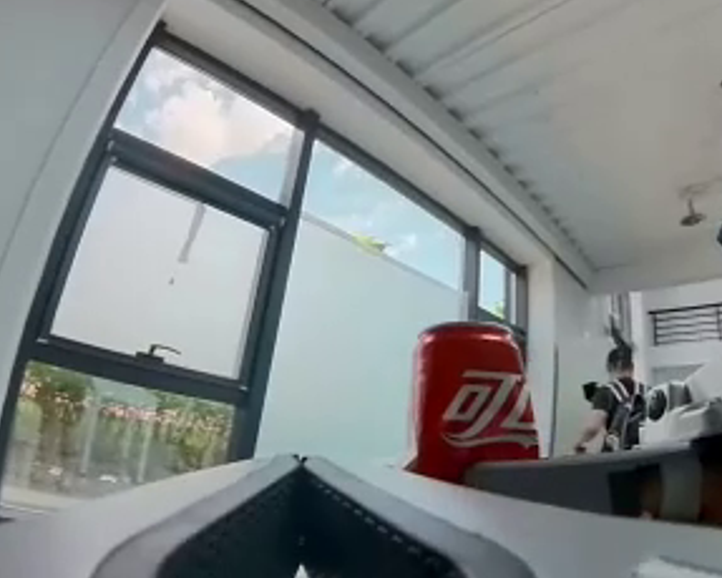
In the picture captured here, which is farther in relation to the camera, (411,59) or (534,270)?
(534,270)

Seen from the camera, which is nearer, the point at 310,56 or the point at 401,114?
the point at 310,56

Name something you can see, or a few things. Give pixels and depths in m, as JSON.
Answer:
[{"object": "can", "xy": [476, 403], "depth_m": 0.178}]

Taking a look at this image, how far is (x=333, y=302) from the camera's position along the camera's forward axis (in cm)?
193.1

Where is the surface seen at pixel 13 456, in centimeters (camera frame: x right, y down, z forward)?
(-116.0, 60.0, 92.2)

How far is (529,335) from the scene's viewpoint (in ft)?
11.066

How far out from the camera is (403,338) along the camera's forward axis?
2275 mm

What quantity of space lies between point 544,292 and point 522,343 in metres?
0.493

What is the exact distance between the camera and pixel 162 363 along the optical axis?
1.325 metres

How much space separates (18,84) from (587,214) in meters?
3.782

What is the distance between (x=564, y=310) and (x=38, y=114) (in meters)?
3.917

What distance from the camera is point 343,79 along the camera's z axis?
177.3cm

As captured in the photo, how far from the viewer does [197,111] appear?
4.997ft

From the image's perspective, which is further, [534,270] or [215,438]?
[534,270]

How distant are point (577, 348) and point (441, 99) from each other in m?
2.732

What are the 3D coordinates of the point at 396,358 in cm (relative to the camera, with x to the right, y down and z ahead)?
(20.7, 40.0, 221.3)

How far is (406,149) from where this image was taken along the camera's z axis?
86.55 inches

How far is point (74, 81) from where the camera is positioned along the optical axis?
2.999ft
